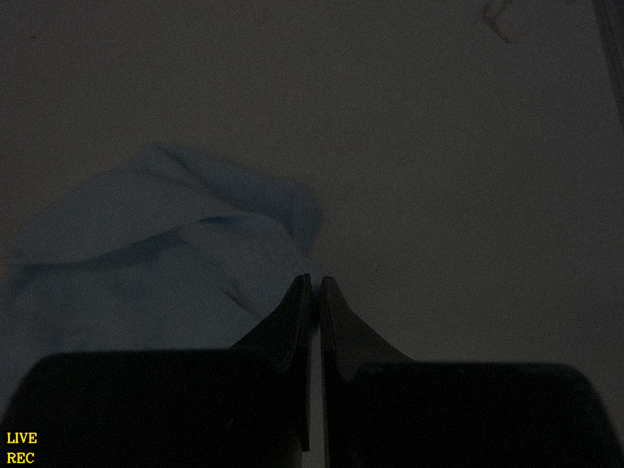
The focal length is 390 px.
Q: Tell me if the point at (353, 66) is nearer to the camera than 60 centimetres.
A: yes
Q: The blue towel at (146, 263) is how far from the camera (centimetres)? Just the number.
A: 33.0
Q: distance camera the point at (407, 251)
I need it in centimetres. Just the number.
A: 33.2
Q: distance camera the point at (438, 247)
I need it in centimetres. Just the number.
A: 33.2
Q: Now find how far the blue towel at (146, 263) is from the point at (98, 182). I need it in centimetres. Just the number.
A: 7.8
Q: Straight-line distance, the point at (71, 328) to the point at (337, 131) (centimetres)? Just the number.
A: 28.8
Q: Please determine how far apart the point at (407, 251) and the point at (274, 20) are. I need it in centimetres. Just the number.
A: 24.9
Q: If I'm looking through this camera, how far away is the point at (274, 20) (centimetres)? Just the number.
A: 36.0
